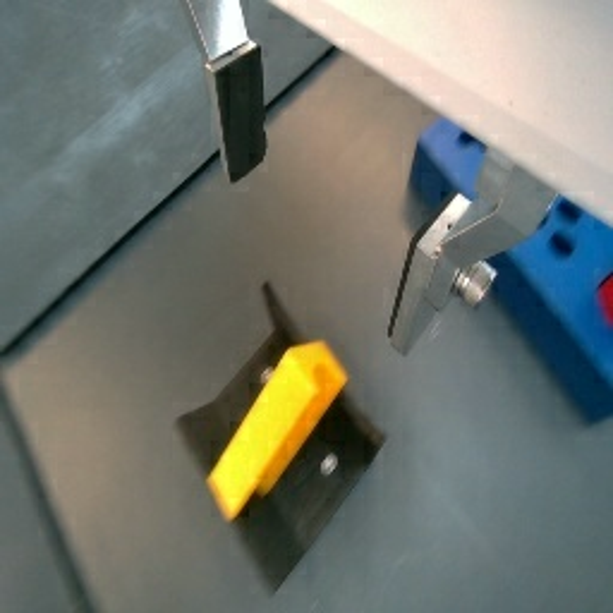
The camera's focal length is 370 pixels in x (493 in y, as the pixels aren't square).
distance from camera to the surface at (317, 288) (centimeters)? Reply in plain English.
Looks like 35.8 centimetres.
Which sits in front relative to the camera, the surface at (149, 73) or the surface at (487, 539)? Reply in plain English.
The closer one is the surface at (487, 539).
Straight-line distance, the surface at (346, 566) to the surface at (487, 539) (centimeters)? Reply in plain English.
The distance is about 10.9 centimetres.
